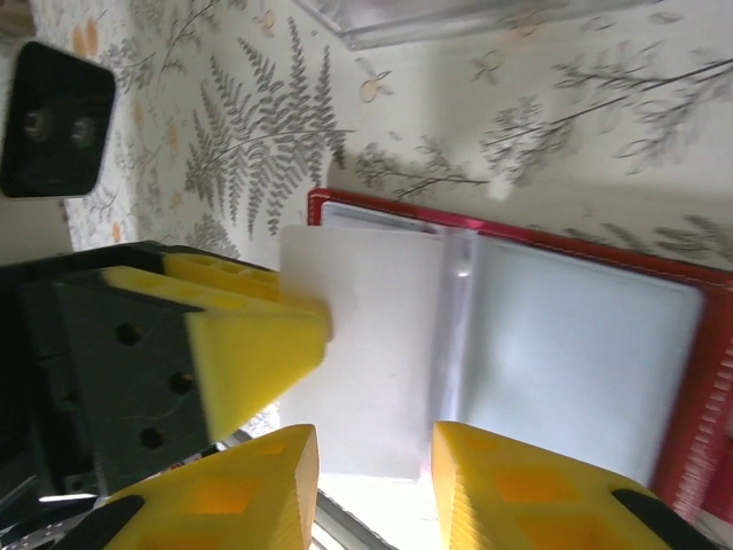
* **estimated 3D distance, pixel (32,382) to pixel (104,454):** 1.1 inches
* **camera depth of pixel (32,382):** 4.7 inches
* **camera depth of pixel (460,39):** 5.5 inches
